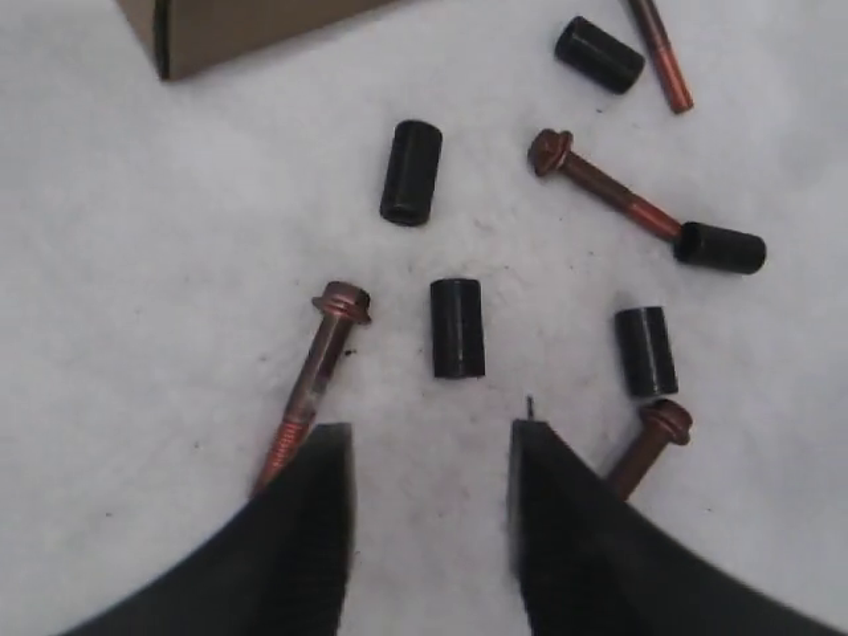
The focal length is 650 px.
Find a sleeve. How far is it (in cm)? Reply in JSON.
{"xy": [457, 327], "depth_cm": 21.9}
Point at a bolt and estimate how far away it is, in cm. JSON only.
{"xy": [316, 378], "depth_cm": 20.4}
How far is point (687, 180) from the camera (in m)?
0.29
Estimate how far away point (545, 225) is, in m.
0.26
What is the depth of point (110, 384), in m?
0.19
